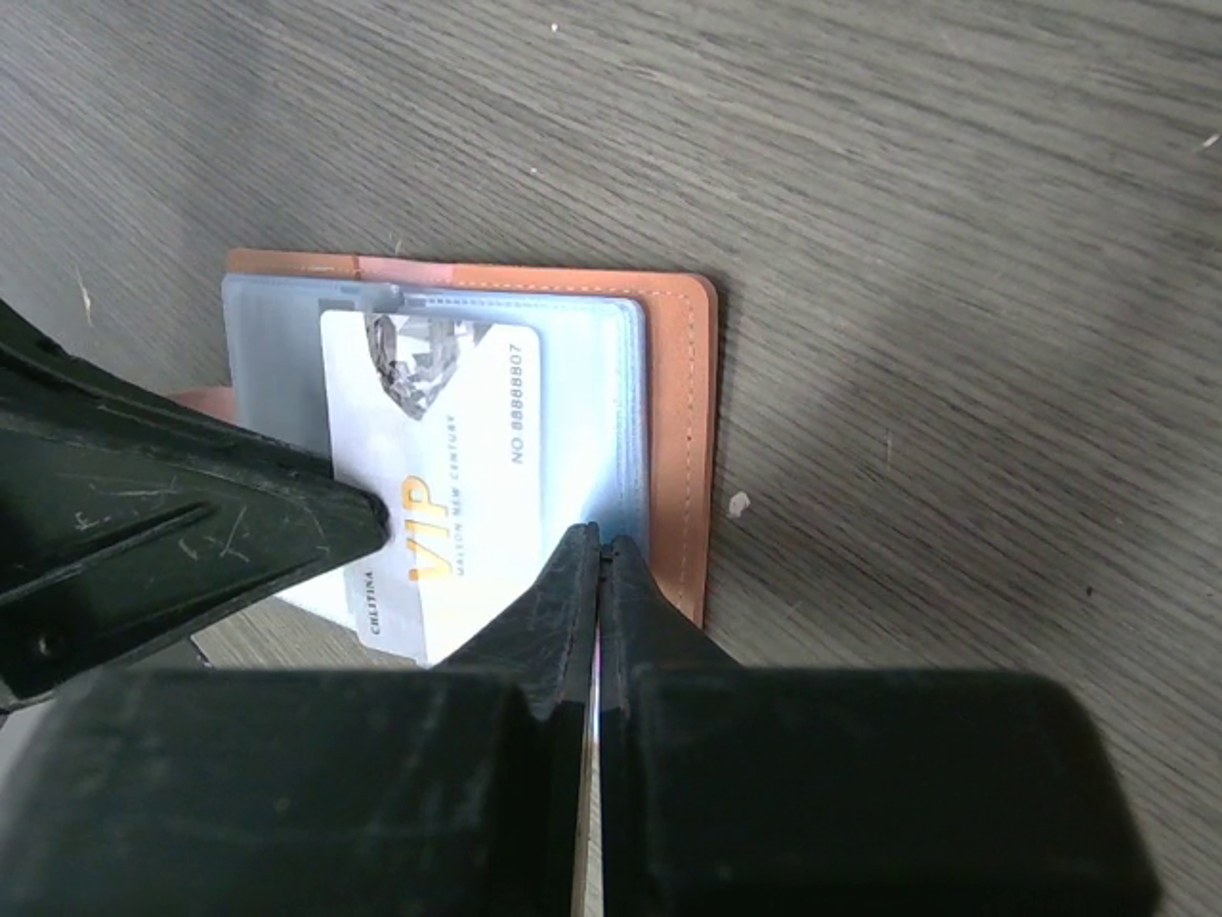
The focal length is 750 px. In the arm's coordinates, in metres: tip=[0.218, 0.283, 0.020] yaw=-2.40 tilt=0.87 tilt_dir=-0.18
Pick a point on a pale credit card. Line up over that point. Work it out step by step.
Pale credit card: pixel (434, 409)
Where the gripper would land: (621, 538)
Offset right in the image ≈ -0.037 m
Offset up in the image ≈ 0.026 m
Image right, in the arm's axes = (cos(yaw), sin(yaw)) = (cos(-2.40), sin(-2.40)) = (-0.737, -0.675)
Image up, in the arm's axes = (-sin(yaw), cos(yaw)) = (0.675, -0.737)
Move = offset right × image right + offset up × image up = -0.037 × (-0.737, -0.675) + 0.026 × (0.675, -0.737) = (0.045, 0.006) m
New position = tip + move = (0.218, 0.283) + (0.045, 0.006) = (0.263, 0.289) m
Length of the move = √(0.045² + 0.006²) = 0.045 m
Lined up already (within 0.02 m)? 0.045 ≥ 0.02, so no
